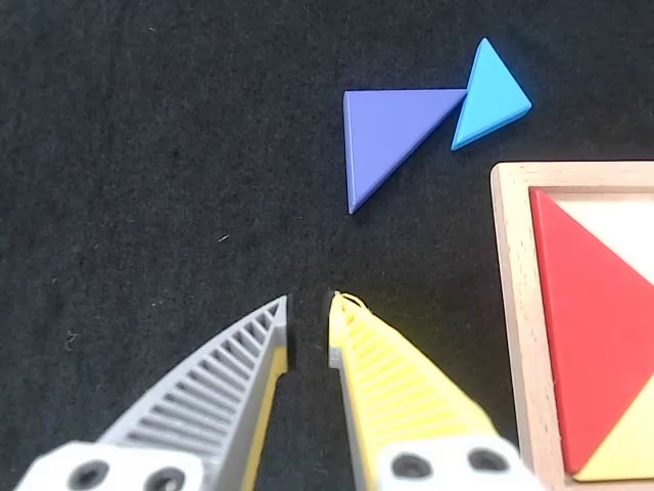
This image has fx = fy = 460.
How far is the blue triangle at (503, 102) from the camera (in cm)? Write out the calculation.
Real size ≈ 2.4 cm
Endpoints: (466, 93), (529, 110)
Size in the image = √((529 − 466)² + (110 − 93)²) = 65 px
Depth = focal length × real size / size in the image = 460 × 2.4 / 65 = 17.0 cm
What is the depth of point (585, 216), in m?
0.173
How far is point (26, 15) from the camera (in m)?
0.194
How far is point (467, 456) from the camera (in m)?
0.069
